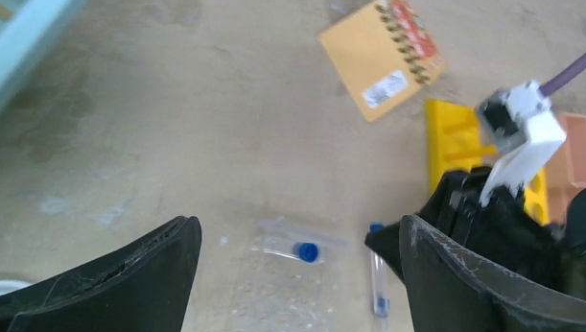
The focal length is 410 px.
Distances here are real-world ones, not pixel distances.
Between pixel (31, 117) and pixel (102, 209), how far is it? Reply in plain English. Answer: Roughly 3.1 inches.
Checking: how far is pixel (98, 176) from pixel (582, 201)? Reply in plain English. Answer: Roughly 11.9 inches in a straight line.
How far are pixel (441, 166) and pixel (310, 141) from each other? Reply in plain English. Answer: approx 6.4 inches
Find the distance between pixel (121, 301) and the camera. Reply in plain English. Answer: Its depth is about 3.6 inches.
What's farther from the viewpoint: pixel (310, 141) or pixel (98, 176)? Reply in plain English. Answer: Looks like pixel (310, 141).
